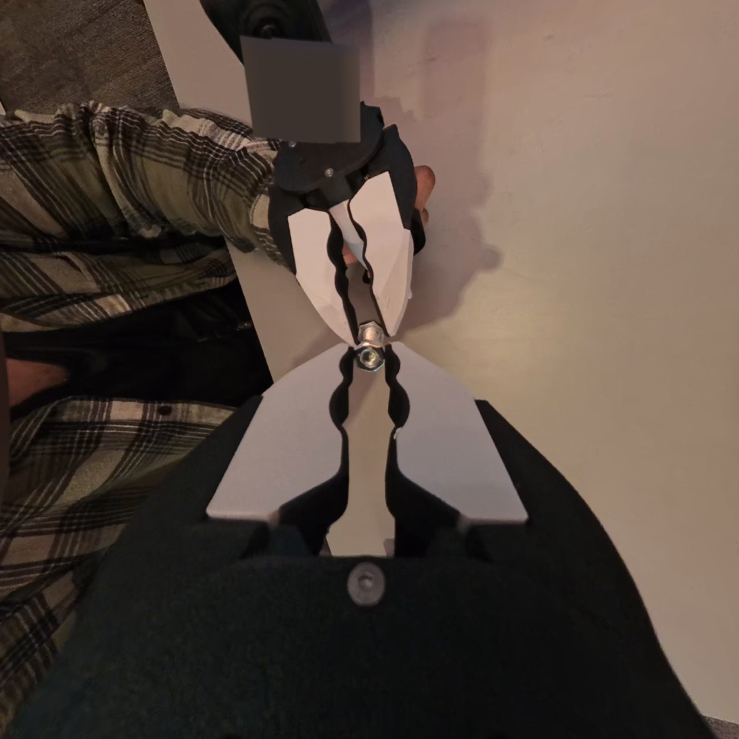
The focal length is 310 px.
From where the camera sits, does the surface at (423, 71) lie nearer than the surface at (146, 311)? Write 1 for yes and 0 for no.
1
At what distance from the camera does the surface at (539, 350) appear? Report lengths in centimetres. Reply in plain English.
The range from the camera to the surface at (539, 350) is 32.6 cm.
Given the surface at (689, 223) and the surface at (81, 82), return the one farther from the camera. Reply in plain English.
Measured from the camera, the farther of the surface at (689, 223) and the surface at (81, 82) is the surface at (81, 82).
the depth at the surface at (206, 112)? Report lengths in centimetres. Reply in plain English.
The distance between the camera and the surface at (206, 112) comes out to 31.1 cm.
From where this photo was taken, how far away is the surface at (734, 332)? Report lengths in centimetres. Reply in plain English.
The distance between the lens and the surface at (734, 332) is 27.1 cm.
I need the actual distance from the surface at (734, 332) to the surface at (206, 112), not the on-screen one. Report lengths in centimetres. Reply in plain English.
A straight line from the surface at (734, 332) to the surface at (206, 112) would be 53.3 cm long.
